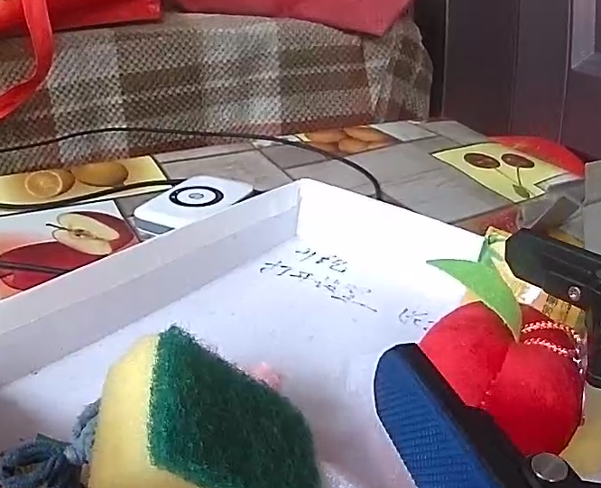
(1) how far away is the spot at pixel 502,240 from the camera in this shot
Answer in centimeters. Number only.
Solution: 28.1
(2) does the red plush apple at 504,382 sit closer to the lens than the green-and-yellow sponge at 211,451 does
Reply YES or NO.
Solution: NO
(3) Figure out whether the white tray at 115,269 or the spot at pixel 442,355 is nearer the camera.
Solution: spot at pixel 442,355
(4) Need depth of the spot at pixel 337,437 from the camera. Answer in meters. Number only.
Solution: 0.220
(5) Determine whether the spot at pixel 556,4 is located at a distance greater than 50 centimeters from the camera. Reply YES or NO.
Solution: YES
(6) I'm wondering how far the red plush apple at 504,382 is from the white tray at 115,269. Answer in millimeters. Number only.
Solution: 179
